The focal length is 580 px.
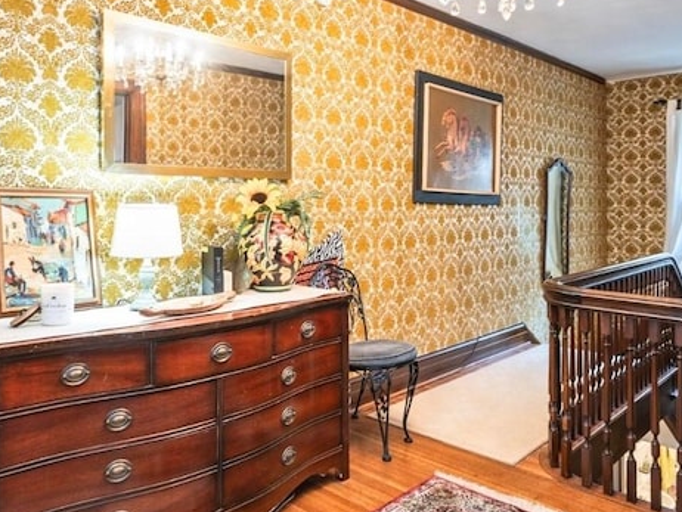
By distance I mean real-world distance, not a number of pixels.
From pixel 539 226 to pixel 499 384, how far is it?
1942 mm

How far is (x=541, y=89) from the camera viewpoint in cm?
543

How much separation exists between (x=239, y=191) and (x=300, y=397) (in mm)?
1058

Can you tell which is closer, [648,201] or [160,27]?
[160,27]

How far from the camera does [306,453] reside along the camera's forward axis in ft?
8.39

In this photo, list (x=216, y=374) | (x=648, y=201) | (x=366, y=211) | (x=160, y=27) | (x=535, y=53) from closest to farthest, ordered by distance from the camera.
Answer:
1. (x=216, y=374)
2. (x=160, y=27)
3. (x=366, y=211)
4. (x=535, y=53)
5. (x=648, y=201)

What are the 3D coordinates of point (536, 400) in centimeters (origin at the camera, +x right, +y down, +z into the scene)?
(132, 98, 393)

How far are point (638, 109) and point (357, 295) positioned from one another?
14.6ft

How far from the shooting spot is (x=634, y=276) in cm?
379

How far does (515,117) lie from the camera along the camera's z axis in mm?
5101

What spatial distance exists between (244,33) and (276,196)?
89cm

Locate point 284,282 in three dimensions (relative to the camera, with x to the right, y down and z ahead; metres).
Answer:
(-0.27, 0.13, 2.75)

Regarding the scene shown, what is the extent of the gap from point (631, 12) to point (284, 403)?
12.4ft

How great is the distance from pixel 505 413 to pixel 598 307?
1256 mm

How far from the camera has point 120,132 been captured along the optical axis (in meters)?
2.52

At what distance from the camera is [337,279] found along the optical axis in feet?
11.5

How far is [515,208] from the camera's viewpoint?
5196 millimetres

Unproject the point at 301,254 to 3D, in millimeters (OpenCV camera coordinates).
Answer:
(-188, -7, 2796)

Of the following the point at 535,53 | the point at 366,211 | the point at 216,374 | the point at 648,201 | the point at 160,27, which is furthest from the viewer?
the point at 648,201

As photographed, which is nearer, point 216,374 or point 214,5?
point 216,374

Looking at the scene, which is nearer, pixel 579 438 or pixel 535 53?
pixel 579 438

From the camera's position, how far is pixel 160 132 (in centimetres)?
267

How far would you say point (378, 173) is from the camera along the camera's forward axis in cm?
385
